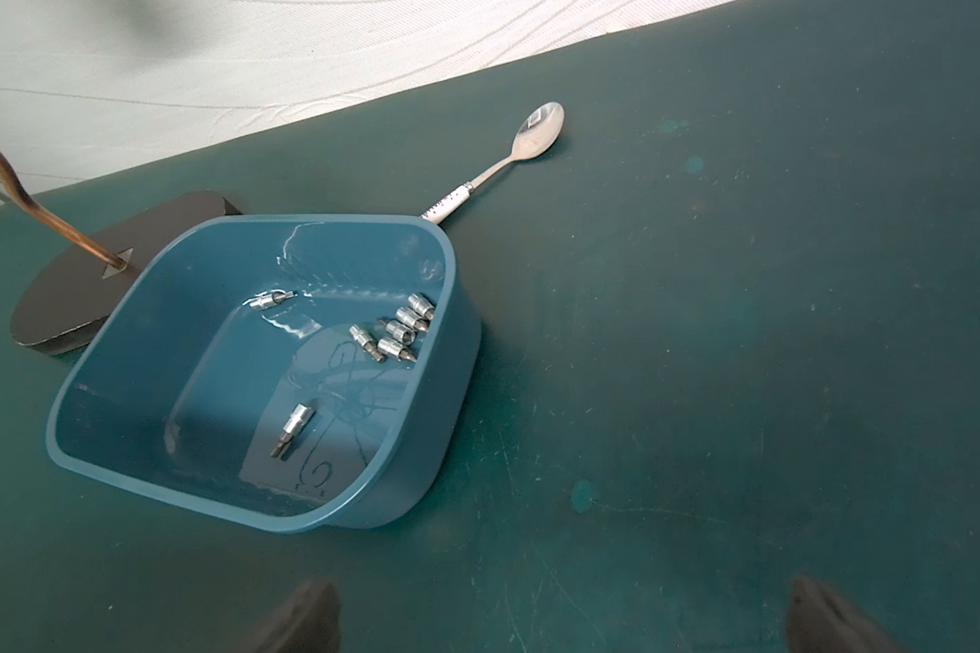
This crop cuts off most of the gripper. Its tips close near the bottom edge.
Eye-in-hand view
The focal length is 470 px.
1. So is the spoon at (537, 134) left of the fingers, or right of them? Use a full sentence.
In the photo, the spoon at (537, 134) is found to the left of the gripper.
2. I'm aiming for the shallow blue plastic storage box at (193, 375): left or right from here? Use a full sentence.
To line up with the shallow blue plastic storage box at (193, 375), the gripper must shift left.
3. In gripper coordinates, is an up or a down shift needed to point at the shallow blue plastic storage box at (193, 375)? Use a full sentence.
In the end effector's frame, pointing straight at the shallow blue plastic storage box at (193, 375) requires the gripper to move down.
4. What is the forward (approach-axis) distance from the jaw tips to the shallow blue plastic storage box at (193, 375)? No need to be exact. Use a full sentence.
The along-axis distance from the fingertips to the shallow blue plastic storage box at (193, 375) works out to 9 in.
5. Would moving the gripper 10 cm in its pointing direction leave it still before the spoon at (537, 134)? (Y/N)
Y
